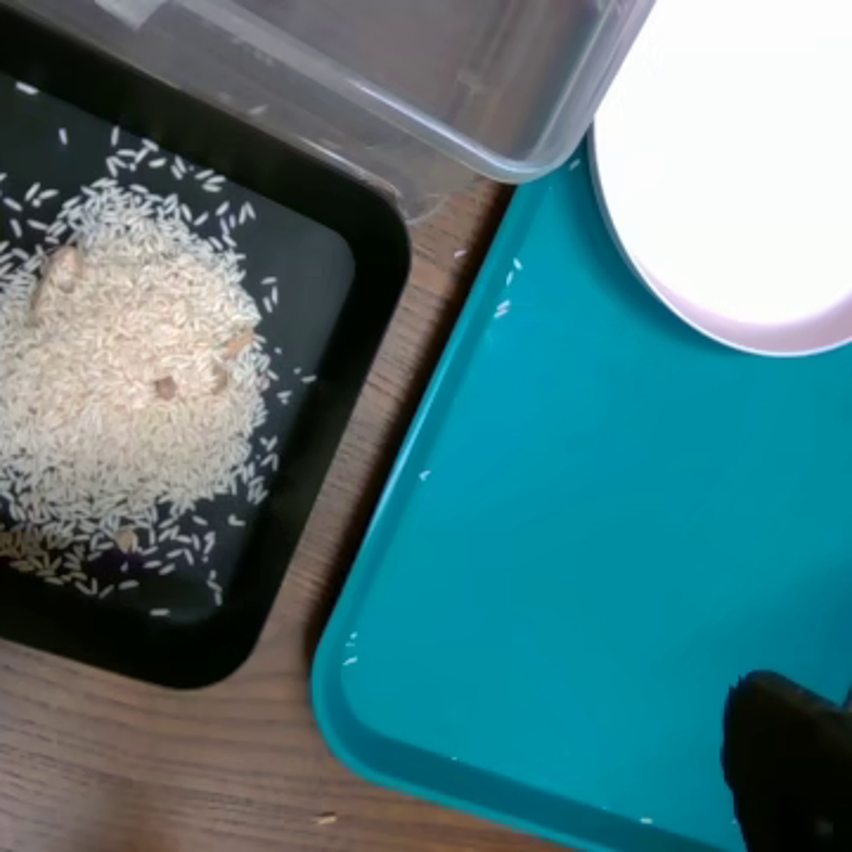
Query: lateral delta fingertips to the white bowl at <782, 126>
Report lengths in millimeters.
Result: right by 189
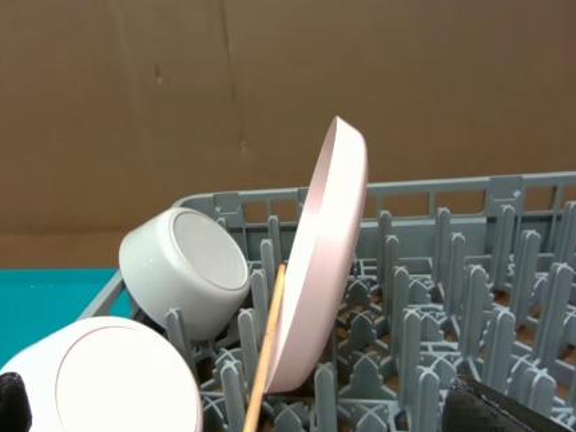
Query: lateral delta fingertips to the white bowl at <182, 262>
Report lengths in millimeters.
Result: left by 40
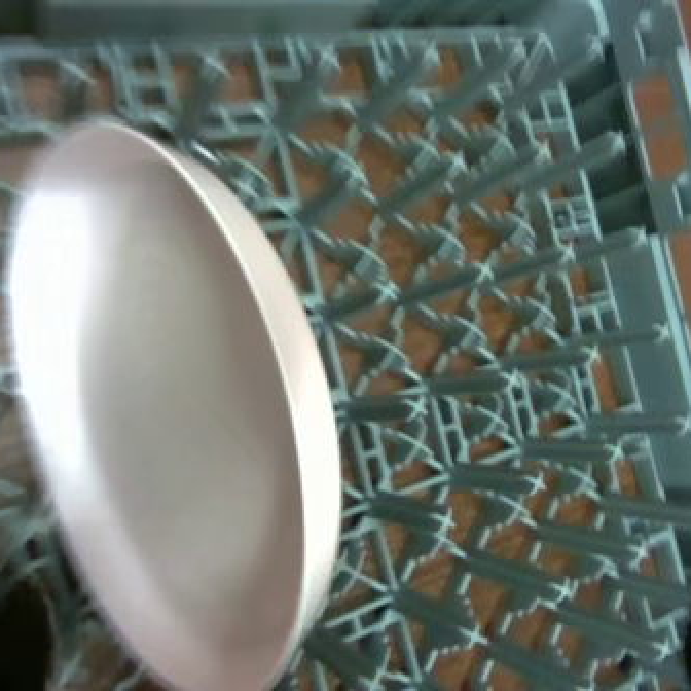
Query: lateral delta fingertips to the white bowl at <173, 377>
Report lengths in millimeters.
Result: left by 65
